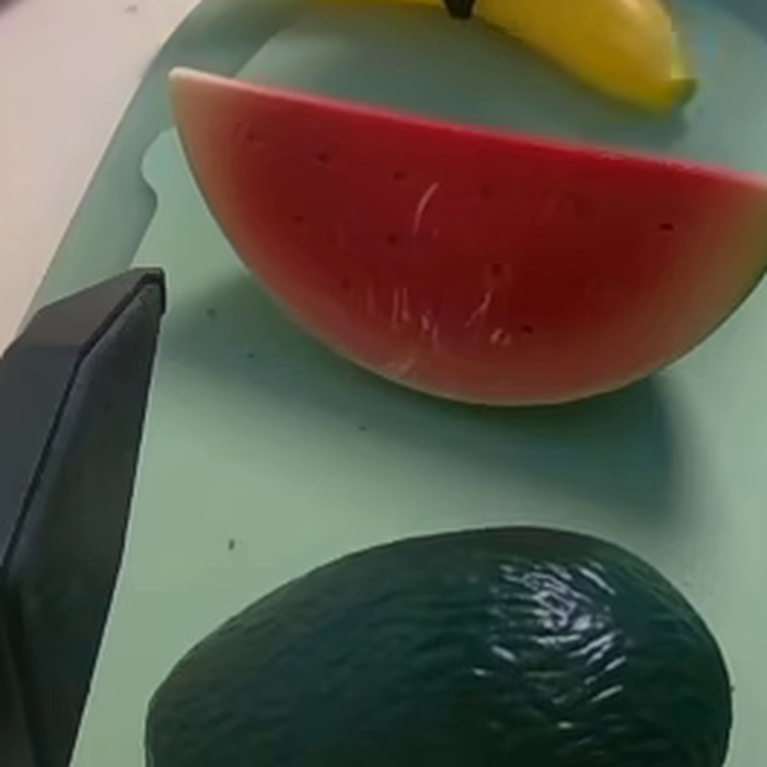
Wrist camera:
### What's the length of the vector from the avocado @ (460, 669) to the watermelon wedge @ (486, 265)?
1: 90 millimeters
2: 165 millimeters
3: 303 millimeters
1

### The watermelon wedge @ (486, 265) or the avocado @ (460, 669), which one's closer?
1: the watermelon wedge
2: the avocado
2

